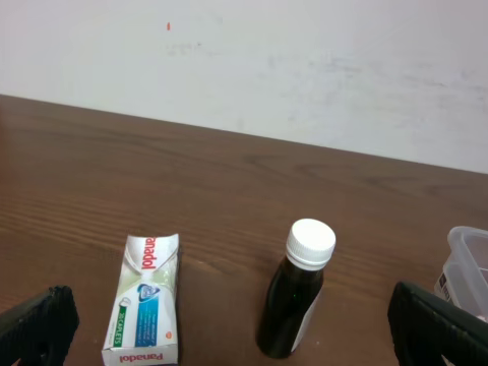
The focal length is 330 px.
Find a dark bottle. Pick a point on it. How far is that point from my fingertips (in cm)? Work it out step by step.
Where the fingertips would meet: at (222, 300), depth ≈ 9.5 cm
Dark bottle: at (296, 285), depth ≈ 22.0 cm
Forward = object depth - fingertip depth = 22.0 - 9.5 = 12.5 cm
Right of the fingertips ≈ 4.8 cm
Down from the fingertips ≈ 3.4 cm
Distance = √(forward² + right² + down²) = √(12.5² + 4.8² + 3.4²) = 13.8 cm
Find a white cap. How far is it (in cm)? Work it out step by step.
Position in the image: (311, 237)
Edges: (302, 269), (318, 220)
Size in pixels = √((318 - 302)² + (269 - 220)²) = 52 px
Physical size ≈ 3.5 cm
Depth = focal length × physical size / size in pixels = 330 × 3.5 / 52 = 22.2 cm
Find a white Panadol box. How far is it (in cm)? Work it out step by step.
Position in the image: (142, 329)
Edges: (115, 299), (175, 300)
Size in pixels = √((175 - 115)² + (300 - 299)²) = 60 px
Physical size ≈ 4.6 cm
Depth = focal length × physical size / size in pixels = 330 × 4.6 / 60 = 25.3 cm
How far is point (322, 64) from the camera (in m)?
0.554
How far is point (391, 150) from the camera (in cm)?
60.1
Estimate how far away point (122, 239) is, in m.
0.355
